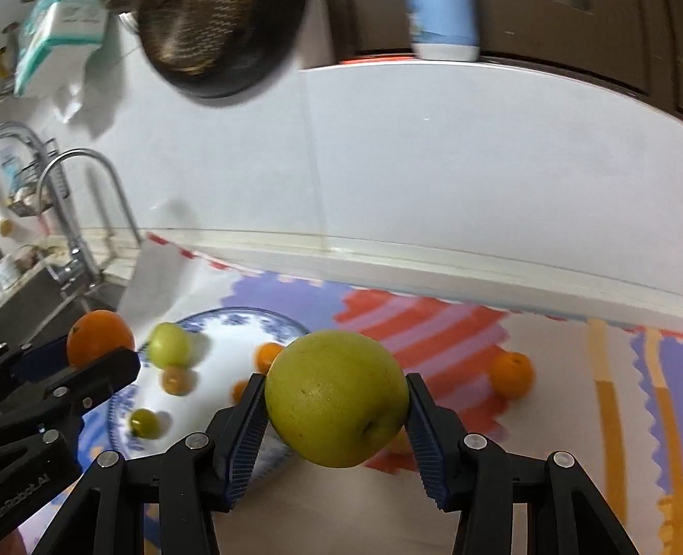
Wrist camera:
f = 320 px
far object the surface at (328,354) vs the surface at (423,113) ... surface at (423,113)
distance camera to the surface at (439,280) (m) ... 0.32
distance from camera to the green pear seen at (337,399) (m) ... 0.09
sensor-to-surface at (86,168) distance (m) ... 0.46
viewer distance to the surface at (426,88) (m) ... 0.23
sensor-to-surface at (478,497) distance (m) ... 0.05
